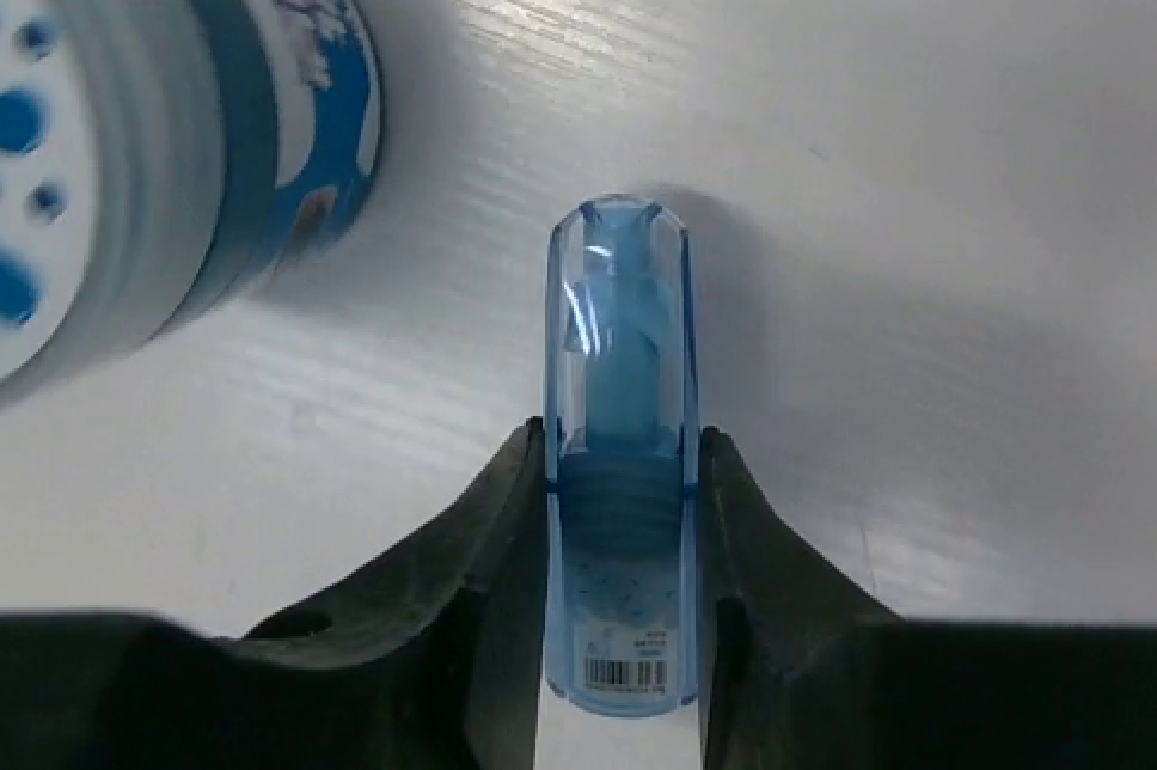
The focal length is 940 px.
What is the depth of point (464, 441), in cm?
16.9
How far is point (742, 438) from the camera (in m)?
0.17
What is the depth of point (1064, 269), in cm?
15.2
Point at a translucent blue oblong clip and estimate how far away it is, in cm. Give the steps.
Location: (622, 460)
Edges: (620, 718), (623, 197)
Size in the image = sqrt((623 - 620)^2 + (718 - 197)^2) = 521 px
Physical size: about 8.0 cm
Distance from the camera = focal length * physical size / size in the image = 940 * 8.0 / 521 = 14.4 cm
